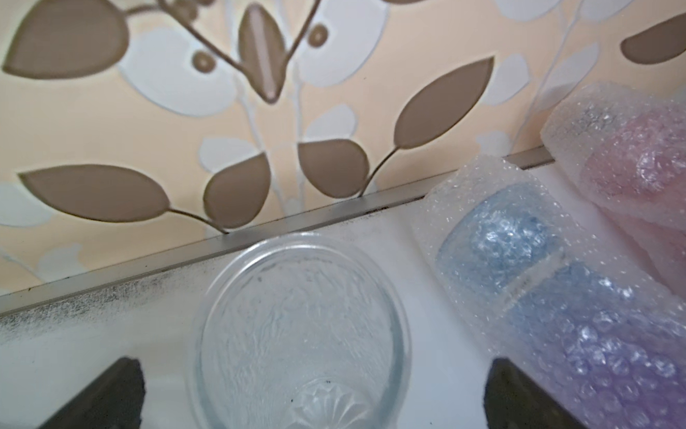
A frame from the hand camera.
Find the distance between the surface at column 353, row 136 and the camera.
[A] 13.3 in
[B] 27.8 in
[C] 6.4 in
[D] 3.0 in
A
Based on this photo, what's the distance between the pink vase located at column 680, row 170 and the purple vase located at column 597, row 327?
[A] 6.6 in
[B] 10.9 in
A
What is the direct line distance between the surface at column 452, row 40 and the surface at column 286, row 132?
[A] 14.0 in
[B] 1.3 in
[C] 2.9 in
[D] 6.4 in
D
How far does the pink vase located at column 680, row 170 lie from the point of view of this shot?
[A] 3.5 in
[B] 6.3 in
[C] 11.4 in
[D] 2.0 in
C
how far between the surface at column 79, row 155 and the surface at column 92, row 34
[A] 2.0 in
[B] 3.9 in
B
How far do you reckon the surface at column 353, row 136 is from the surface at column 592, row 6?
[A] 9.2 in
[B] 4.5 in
A
